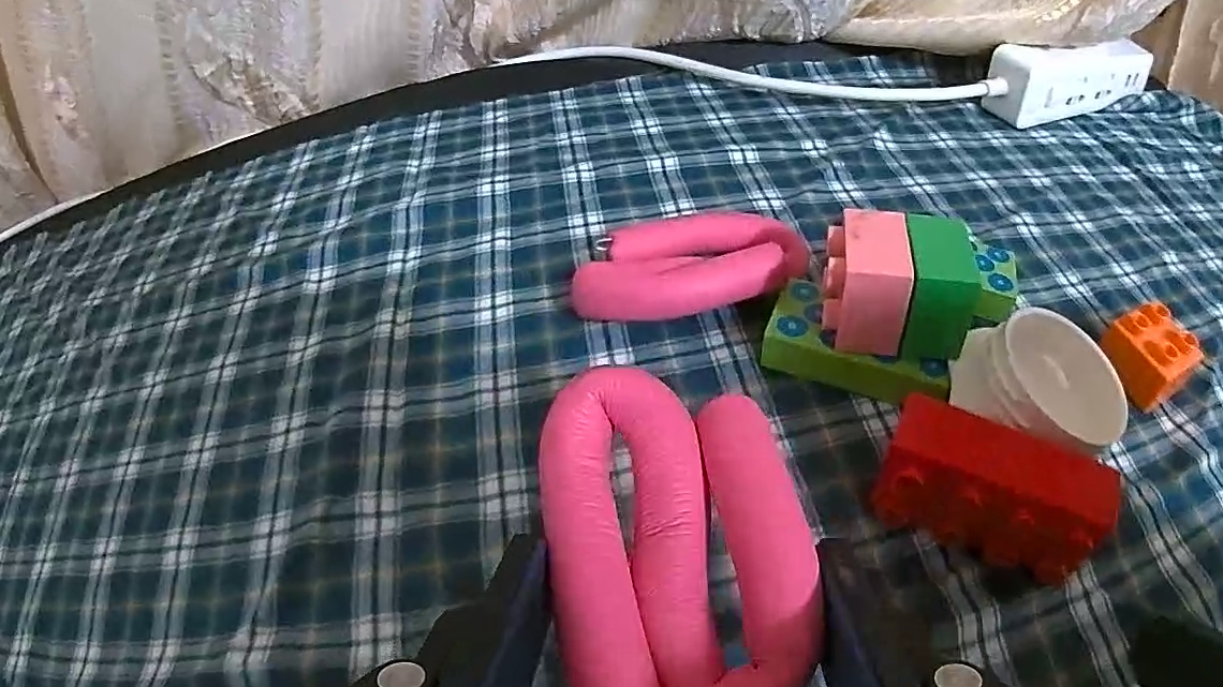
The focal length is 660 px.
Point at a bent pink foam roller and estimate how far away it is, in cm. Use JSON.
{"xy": [641, 652], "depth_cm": 9.8}
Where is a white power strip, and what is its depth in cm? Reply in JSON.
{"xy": [1051, 85], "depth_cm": 31.7}
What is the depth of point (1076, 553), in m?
0.142
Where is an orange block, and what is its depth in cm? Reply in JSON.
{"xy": [1153, 352], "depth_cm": 18.8}
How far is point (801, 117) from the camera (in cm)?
32.5
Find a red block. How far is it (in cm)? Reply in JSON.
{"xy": [1022, 502], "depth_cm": 14.2}
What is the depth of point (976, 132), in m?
0.323
